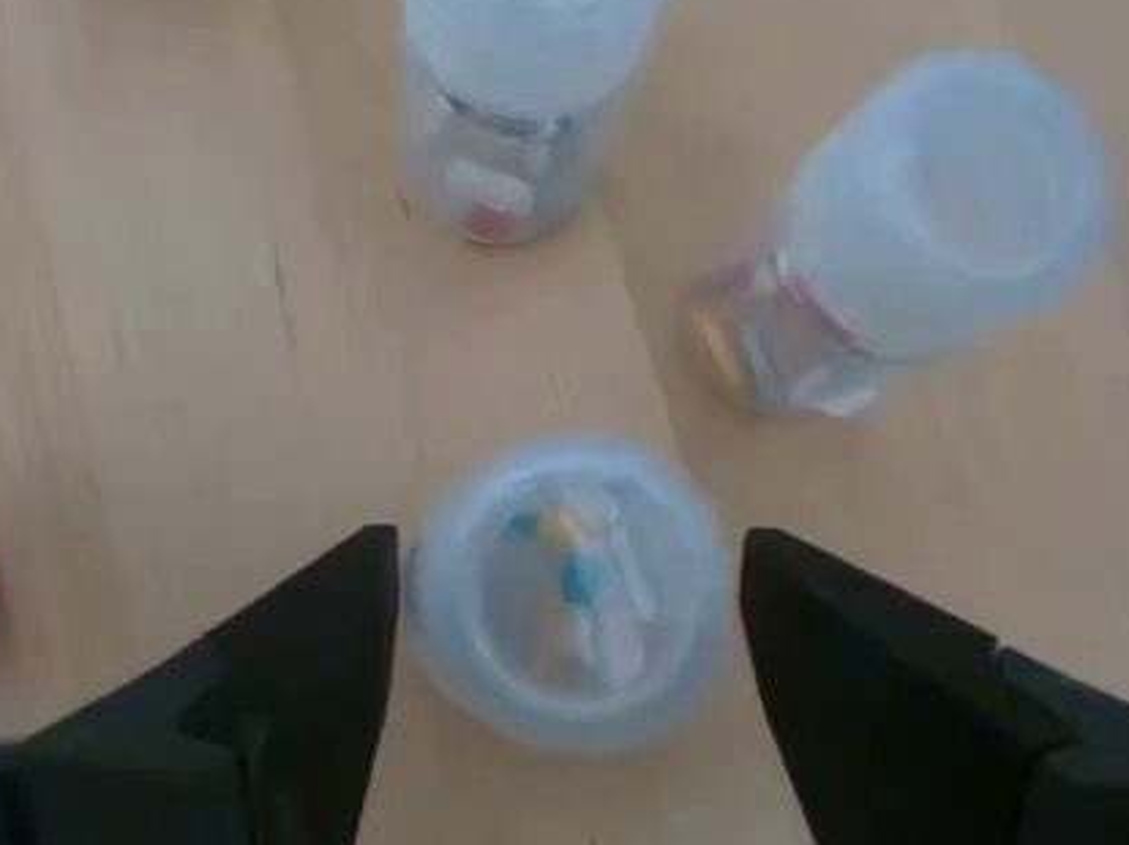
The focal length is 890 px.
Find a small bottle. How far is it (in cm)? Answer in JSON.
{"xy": [533, 9], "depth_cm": 9.4}
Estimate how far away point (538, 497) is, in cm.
9.9
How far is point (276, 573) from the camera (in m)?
0.140
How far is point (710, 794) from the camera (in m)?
0.140
